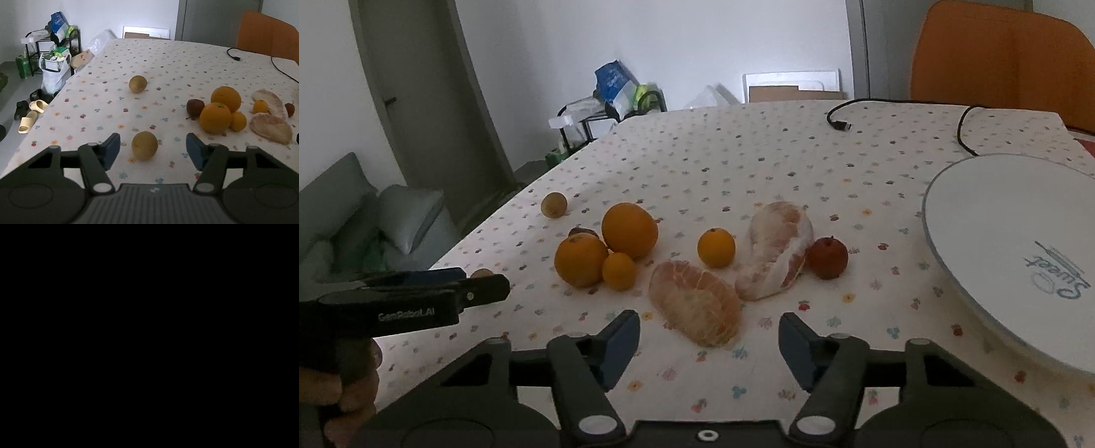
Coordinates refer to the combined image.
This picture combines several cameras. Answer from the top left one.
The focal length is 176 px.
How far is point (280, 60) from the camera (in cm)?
52.6
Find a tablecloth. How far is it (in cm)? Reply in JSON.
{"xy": [156, 65], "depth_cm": 36.2}
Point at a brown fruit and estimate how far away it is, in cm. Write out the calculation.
Location: (144, 145)
Edges: (131, 146), (158, 146)
Size in the image = 158 - 131 = 27 px
Real size ≈ 2.6 cm
Depth = focal length · real size / size in the image = 176 · 2.6 / 27 = 16.9 cm
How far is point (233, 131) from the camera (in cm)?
21.1
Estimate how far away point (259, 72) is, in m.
0.40
